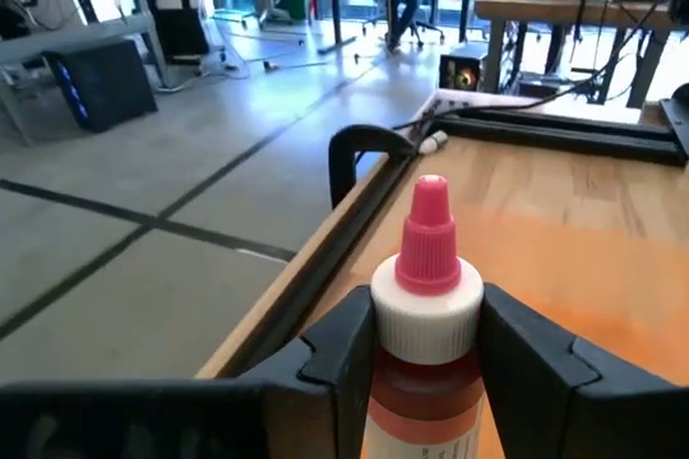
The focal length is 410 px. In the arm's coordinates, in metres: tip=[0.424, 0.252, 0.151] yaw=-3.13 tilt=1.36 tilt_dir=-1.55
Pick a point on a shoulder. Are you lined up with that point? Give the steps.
Shoulder: pixel (420, 364)
Where the gripper would land, going straight down: (428, 305)
Offset right in the image: about -0.004 m
Offset up in the image: about -0.018 m
Image right, in the arm's axes = (cos(yaw), sin(yaw)) = (cos(-3.13), sin(-3.13)) = (-1.000, -0.012)
Image up, in the arm's axes = (-sin(yaw), cos(yaw)) = (0.012, -1.000)
Move = offset right * image right + offset up * image up = -0.004 * (-1.000, -0.012) + (-0.018) * (0.012, -1.000) = (0.004, 0.018) m
Target = tip + move = (0.424, 0.252) + (0.004, 0.018) = (0.428, 0.270) m
Distance to move = sqrt(0.004^2 + 0.018^2) = 0.018 m
Lined up (within 0.02 m)? 0.018 < 0.02, so yes
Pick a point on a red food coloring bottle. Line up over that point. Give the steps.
Red food coloring bottle: pixel (425, 320)
Where the gripper would land, going straight down: (428, 305)
Offset right in the image: about -0.002 m
Offset up in the image: about -0.017 m
Image right, in the arm's axes = (cos(yaw), sin(yaw)) = (cos(-3.13), sin(-3.13)) = (-1.000, -0.012)
Image up, in the arm's axes = (-sin(yaw), cos(yaw)) = (0.012, -1.000)
Move = offset right * image right + offset up * image up = -0.002 * (-1.000, -0.012) + (-0.017) * (0.012, -1.000) = (0.002, 0.017) m
Target = tip + move = (0.424, 0.252) + (0.002, 0.017) = (0.426, 0.269) m
Distance to move = sqrt(0.002^2 + 0.017^2) = 0.017 m
Lined up before the move (within 0.02 m)? 0.017 < 0.02, so yes
